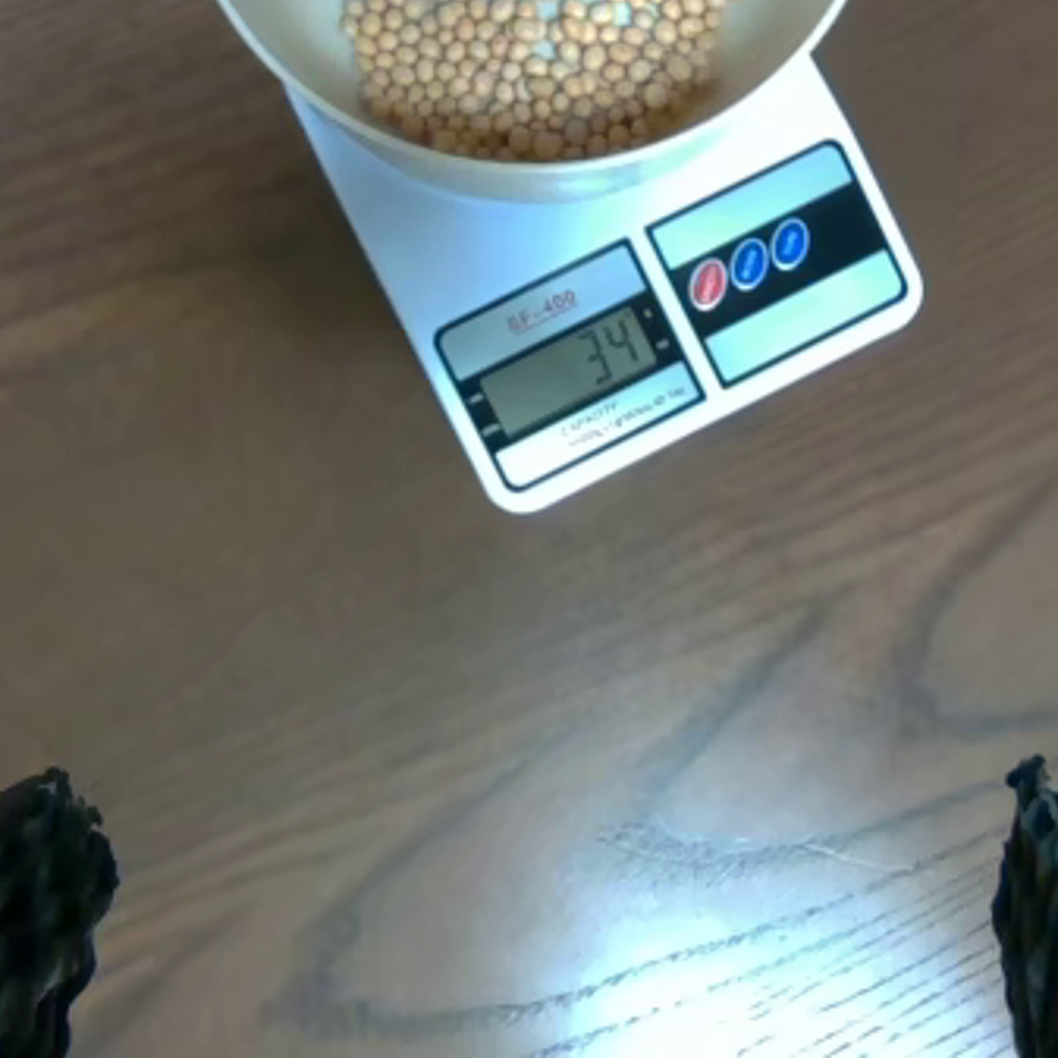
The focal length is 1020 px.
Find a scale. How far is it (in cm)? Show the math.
Location: (613, 315)
Edges: (399, 313), (829, 98)
Span in pixels = √((829 − 399)² + (313 − 98)²) = 481 px
True span ≈ 14.9 cm
Distance from the camera = focal length × true span ÷ span in pixels = 1020 × 14.9 ÷ 481 = 31.6 cm
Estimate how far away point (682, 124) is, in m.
0.289
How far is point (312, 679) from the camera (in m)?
0.319
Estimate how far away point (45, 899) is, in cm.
9.3
